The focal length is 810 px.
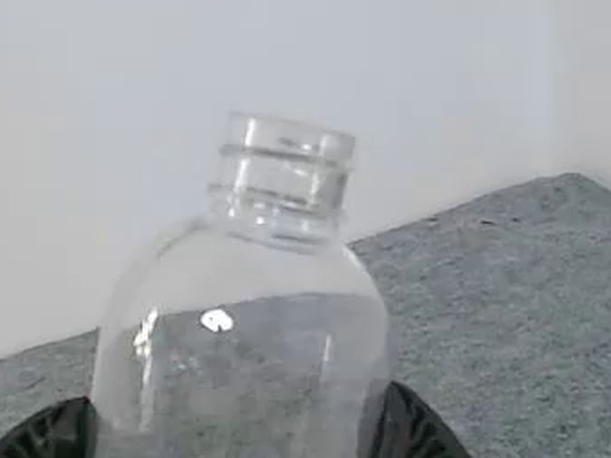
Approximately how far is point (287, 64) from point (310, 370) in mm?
420

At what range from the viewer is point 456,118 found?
1.948ft

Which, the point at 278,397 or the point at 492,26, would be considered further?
the point at 492,26

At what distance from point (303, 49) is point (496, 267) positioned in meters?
0.18

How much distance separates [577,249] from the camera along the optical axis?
517mm

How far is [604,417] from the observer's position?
36.6 centimetres

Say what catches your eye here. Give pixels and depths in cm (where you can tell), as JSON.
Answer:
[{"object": "pale wall", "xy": [26, 29], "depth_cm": 43.9}, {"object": "uncapped clear bottle", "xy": [231, 410]}]

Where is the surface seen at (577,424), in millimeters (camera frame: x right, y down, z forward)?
(119, 86, 363)

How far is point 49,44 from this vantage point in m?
0.45

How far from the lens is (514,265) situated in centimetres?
51.0

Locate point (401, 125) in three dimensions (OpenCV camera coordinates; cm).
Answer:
(6.6, -7.2, 57.2)

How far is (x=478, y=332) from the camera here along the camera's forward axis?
0.44m

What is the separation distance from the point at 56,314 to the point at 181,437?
39.4 centimetres

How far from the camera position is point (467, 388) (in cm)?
39.7

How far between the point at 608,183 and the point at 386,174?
15.7 cm

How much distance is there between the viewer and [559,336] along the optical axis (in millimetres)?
431

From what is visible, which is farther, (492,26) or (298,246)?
(492,26)
